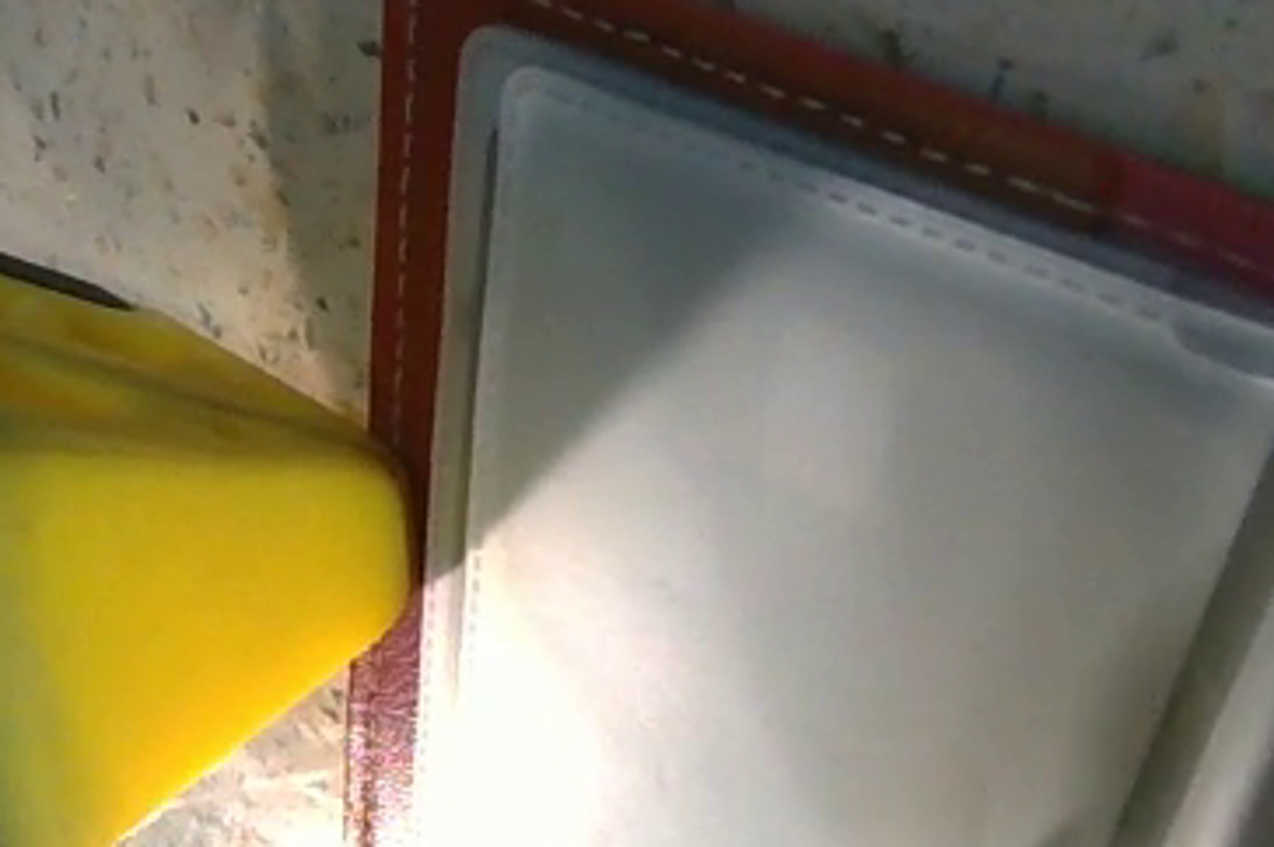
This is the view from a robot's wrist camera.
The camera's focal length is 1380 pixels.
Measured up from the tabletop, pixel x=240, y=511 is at 25 mm.
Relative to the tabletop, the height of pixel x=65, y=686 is 40 mm.
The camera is 75 mm above the tabletop.
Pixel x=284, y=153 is 0 mm above the tabletop.
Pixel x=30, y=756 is 43 mm above the tabletop.
